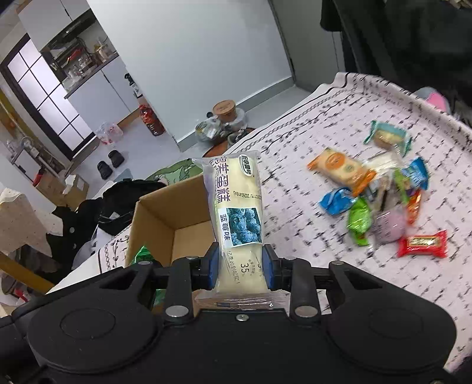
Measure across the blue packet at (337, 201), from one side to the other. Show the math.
Actual span ≈ 3.2 cm
Edges: (330, 191), (345, 211)
Span in pixels = √((345 - 330)² + (211 - 191)²) = 25 px
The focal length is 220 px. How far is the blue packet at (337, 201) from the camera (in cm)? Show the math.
Distance = focal length × actual span / span in pixels = 220 × 3.2 / 25 = 28.2 cm
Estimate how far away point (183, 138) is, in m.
1.324
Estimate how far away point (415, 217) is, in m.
0.209
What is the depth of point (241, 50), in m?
1.133
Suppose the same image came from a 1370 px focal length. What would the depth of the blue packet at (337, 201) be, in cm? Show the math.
Distance = focal length × actual span / span in pixels = 1370 × 3.2 / 25 = 175.4 cm
